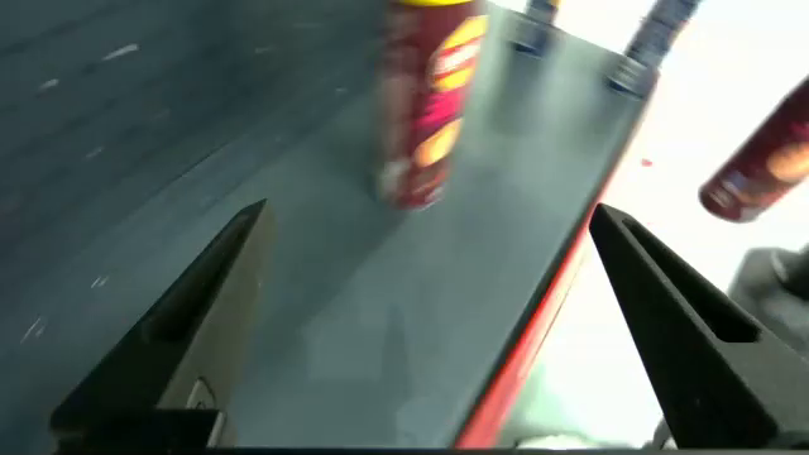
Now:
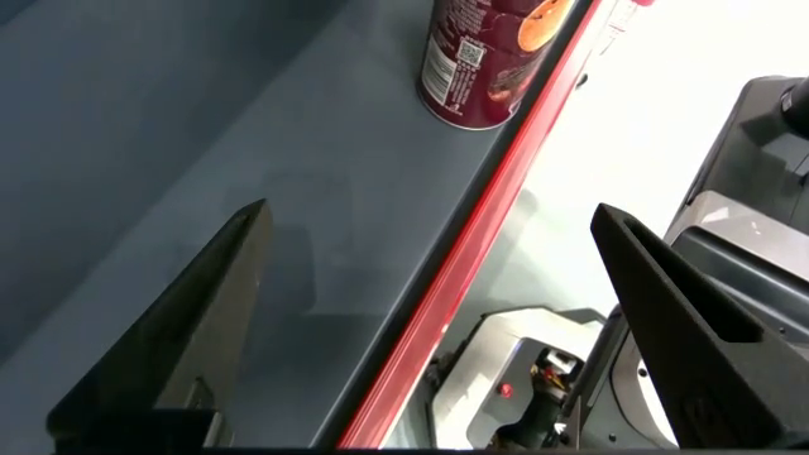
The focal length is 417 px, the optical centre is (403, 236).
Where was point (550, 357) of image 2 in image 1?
out of view
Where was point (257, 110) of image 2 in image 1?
[362, 274]
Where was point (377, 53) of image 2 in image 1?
[445, 236]
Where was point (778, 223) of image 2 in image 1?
hidden
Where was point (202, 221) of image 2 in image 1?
[324, 355]
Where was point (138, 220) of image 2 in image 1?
[281, 351]
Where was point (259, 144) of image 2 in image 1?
[363, 300]
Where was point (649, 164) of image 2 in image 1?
hidden
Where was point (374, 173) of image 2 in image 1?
[442, 326]
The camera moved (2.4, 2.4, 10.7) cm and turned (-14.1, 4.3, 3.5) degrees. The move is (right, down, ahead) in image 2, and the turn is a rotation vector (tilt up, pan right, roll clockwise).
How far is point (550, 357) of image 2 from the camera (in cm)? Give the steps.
Match in image 1: out of view, so can't triangulate
Depth ~ 98.6 cm
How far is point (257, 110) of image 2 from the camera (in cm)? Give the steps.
Match in image 1: (362, 274)
Lens distortion: small
Corrected for the turn = (362, 274) rotated by (14.1, -4.3, -3.5) degrees = (329, 174)
Disparity in x = 329 - 257 = 72 px
Pixels from centre = 329 - 403 = -74 px
Depth = (focal length * move right - pixels from centre * move ahead) / disparity = (417 * 2.4 - (-74) * 10.7) / 72 = (1000.8 - (-791.8)) / 72 = 1792.6 / 72 = 24.9 cm
